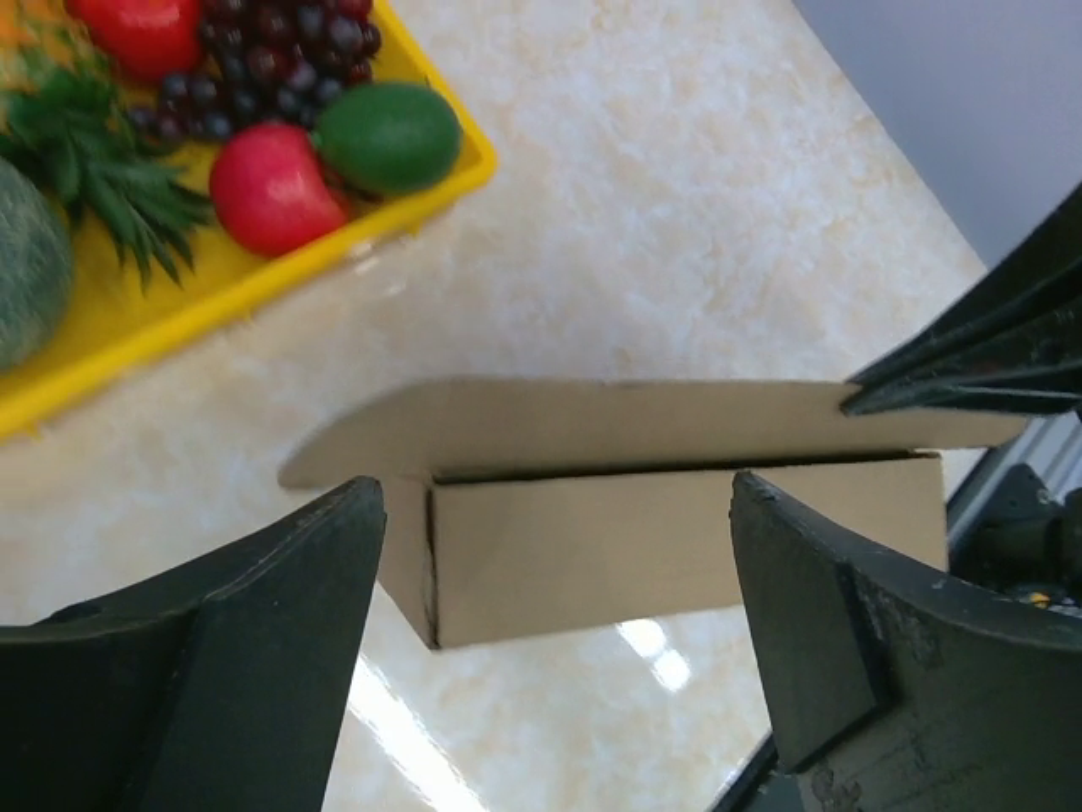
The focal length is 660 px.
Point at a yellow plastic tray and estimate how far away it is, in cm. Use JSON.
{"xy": [107, 312], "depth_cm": 37.9}
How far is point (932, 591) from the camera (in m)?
0.08
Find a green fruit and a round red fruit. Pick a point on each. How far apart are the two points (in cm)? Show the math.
Green fruit: at (389, 136), depth ~ 35.9 cm
Round red fruit: at (276, 203), depth ~ 36.4 cm
Offset across the image ~ 7.3 cm
Depth offset = 36.4 - 35.9 = 0.5 cm
Straight-line distance = sqrt(offset across the image**2 + depth offset**2) = sqrt(7.3**2 + 0.5**2) = 7.3 cm
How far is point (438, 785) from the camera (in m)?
0.39
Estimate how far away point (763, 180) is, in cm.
60.2
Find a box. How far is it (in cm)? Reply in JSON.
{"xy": [558, 506], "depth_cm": 24.9}
